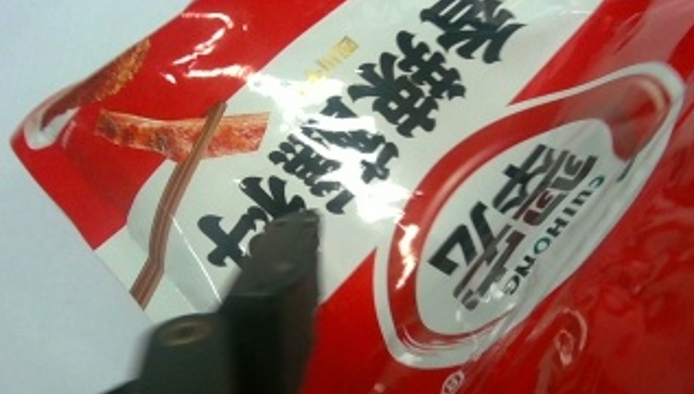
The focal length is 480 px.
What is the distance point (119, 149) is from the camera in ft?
0.474

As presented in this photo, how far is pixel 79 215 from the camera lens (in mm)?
146

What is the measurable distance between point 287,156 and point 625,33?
0.337 feet

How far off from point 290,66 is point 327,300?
0.227ft

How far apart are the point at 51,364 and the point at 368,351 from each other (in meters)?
0.095

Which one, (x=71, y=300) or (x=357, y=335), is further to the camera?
(x=71, y=300)

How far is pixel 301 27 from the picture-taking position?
147mm

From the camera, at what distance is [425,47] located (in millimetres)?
143

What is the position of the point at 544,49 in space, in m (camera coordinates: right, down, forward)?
(0.058, -0.044, 0.138)

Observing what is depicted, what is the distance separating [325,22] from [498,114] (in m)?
0.059

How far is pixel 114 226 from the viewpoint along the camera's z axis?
14.0 centimetres

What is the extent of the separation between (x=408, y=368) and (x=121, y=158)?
0.329 ft

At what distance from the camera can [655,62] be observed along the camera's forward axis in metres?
0.122

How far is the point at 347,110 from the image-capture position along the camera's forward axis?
5.38 inches

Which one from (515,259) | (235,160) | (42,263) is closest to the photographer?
(515,259)

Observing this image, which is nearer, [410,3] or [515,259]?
[515,259]

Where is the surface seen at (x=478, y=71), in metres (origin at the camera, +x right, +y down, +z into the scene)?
(0.039, -0.037, 0.138)

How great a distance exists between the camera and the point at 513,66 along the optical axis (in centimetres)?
13.7

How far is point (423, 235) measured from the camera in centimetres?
12.1

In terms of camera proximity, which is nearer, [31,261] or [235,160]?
[235,160]

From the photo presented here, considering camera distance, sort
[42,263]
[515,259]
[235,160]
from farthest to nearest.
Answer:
[42,263] > [235,160] > [515,259]

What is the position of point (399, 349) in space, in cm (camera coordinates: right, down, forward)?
(1.2, 3.6, 11.0)

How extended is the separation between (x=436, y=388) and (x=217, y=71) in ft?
0.349
